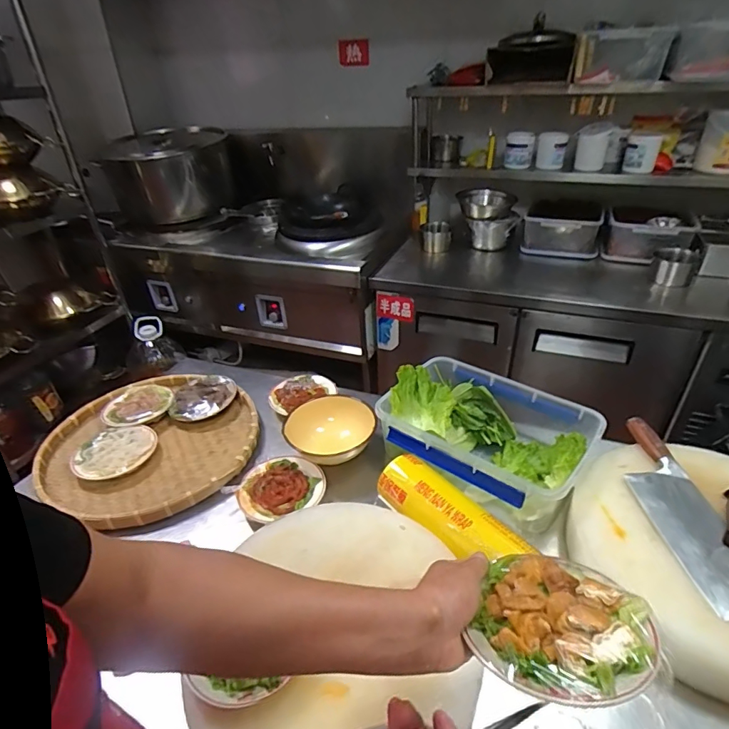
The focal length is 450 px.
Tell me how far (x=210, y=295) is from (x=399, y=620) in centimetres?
135.9

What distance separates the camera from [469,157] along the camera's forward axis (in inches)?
62.31

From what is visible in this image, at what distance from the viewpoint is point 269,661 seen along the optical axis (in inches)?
12.72

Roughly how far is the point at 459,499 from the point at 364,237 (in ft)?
3.469

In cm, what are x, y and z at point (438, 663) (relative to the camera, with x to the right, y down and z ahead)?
(5.5, 22.3, 33.9)

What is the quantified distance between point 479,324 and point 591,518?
3.045ft

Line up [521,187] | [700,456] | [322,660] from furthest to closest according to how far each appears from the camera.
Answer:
[521,187] > [700,456] > [322,660]

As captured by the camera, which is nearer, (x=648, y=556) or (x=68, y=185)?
(x=648, y=556)

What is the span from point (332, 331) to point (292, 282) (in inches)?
9.07

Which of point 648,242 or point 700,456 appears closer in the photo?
point 700,456

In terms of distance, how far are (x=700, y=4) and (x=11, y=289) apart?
204.5 centimetres

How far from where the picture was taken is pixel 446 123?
1464 mm

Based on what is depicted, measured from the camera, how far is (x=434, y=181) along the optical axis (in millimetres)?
1615

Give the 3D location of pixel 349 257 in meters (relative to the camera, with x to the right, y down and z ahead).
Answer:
(-0.050, -0.364, 1.539)

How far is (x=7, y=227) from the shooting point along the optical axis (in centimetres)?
109.4

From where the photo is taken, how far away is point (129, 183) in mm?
1319

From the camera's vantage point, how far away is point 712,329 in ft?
4.201

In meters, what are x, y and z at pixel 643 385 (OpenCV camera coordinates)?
(0.889, 0.067, 1.445)

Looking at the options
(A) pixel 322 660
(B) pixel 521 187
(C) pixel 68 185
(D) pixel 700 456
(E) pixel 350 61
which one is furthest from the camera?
(B) pixel 521 187

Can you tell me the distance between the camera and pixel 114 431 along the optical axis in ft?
2.688

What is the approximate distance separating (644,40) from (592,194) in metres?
0.455

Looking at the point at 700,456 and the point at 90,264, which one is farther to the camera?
the point at 90,264

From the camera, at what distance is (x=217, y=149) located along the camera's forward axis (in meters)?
1.386
